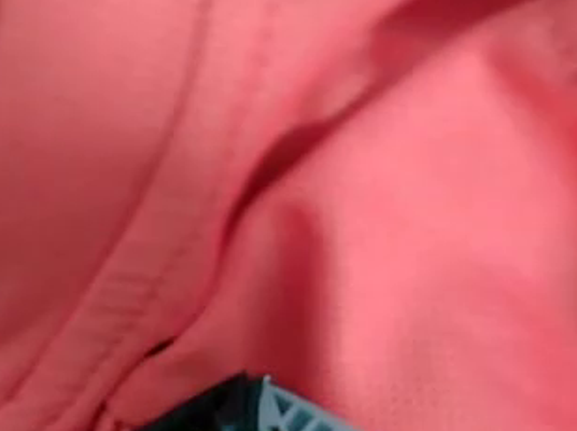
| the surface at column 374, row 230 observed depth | 13 centimeters |
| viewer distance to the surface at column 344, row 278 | 13 centimeters |
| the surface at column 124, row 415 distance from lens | 13 centimeters |
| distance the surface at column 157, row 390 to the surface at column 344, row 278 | 3 centimeters |
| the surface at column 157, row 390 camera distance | 13 centimeters |
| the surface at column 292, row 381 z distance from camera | 13 centimeters |
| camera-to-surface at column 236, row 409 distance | 12 centimeters |
